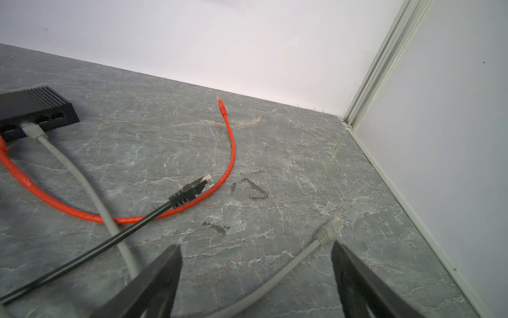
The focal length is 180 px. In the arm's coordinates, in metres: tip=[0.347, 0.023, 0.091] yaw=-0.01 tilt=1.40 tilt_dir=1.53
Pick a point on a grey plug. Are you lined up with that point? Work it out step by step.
Grey plug: pixel (329, 228)
Spot straight below the gripper: (238, 304)
Offset right in the picture ≈ 0.097 m
Offset up in the picture ≈ 0.066 m
Picture right, in the arm's axes = (cos(yaw), sin(yaw)) = (cos(-0.01), sin(-0.01)) = (1.000, -0.010)
Picture up, in the arm's axes = (-sin(yaw), cos(yaw)) = (0.010, 1.000)
Move = offset right · picture right + offset up · picture up = 0.097 · (1.000, -0.010) + 0.066 · (0.010, 1.000) = (0.098, 0.065) m
New position = tip + move = (0.347, 0.023) + (0.098, 0.065) = (0.445, 0.088) m
Distance to move = √(0.098² + 0.065²) = 0.118 m
Lined up (within 0.02 m)? 0.118 ≥ 0.02, so no
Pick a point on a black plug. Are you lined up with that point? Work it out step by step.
Black plug: pixel (196, 188)
Spot straight below the gripper: (238, 304)
Offset right in the picture ≈ -0.050 m
Offset up in the picture ≈ 0.076 m
Picture right, in the arm's axes = (cos(yaw), sin(yaw)) = (cos(-0.01), sin(-0.01)) = (1.000, -0.010)
Picture up, in the arm's axes = (-sin(yaw), cos(yaw)) = (0.010, 1.000)
Move = offset right · picture right + offset up · picture up = -0.050 · (1.000, -0.010) + 0.076 · (0.010, 1.000) = (-0.049, 0.076) m
New position = tip + move = (0.347, 0.023) + (-0.049, 0.076) = (0.298, 0.099) m
Distance to move = √((-0.049)² + 0.076²) = 0.090 m
Lined up (within 0.02 m)? 0.090 ≥ 0.02, so no
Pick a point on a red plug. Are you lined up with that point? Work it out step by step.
Red plug: pixel (221, 106)
Spot straight below the gripper: (238, 304)
Offset right in the picture ≈ -0.054 m
Offset up in the picture ≈ 0.267 m
Picture right, in the arm's axes = (cos(yaw), sin(yaw)) = (cos(-0.01), sin(-0.01)) = (1.000, -0.010)
Picture up, in the arm's axes = (-sin(yaw), cos(yaw)) = (0.010, 1.000)
Move = offset right · picture right + offset up · picture up = -0.054 · (1.000, -0.010) + 0.267 · (0.010, 1.000) = (-0.051, 0.268) m
New position = tip + move = (0.347, 0.023) + (-0.051, 0.268) = (0.296, 0.291) m
Distance to move = √((-0.051)² + 0.268²) = 0.273 m
Lined up (within 0.02 m)? 0.273 ≥ 0.02, so no
